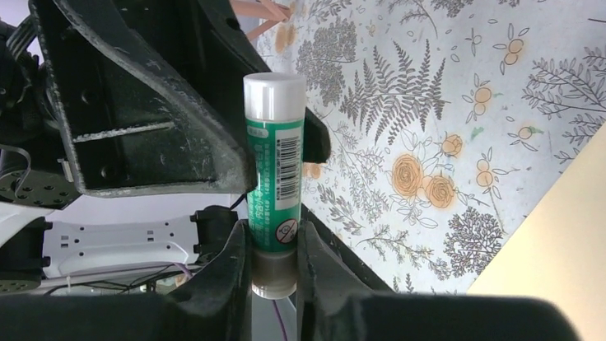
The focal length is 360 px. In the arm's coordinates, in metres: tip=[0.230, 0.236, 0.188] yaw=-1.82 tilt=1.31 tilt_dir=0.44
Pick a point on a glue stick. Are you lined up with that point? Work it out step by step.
Glue stick: pixel (273, 91)
Spot straight below the gripper: (550, 206)
Error right in the picture ~ 0.042 m (measured in the arm's xy plane; from this camera angle, the point appears left of the landing spot)
Error up in the picture ~ 0.046 m
Picture right, in the arm's axes = (cos(yaw), sin(yaw)) = (cos(-1.82), sin(-1.82)) = (-0.247, -0.969)
Picture up, in the arm's axes = (-sin(yaw), cos(yaw)) = (0.969, -0.247)
Move = error right * picture right + error up * picture up = 0.042 * (-0.247, -0.969) + 0.046 * (0.969, -0.247) = (0.034, -0.052) m
Target = tip + move = (0.230, 0.236) + (0.034, -0.052) = (0.264, 0.184) m
Distance to move = sqrt(0.034**2 + (-0.052)**2) = 0.062 m
Lined up (within 0.02 m)? 0.062 >= 0.02, so no
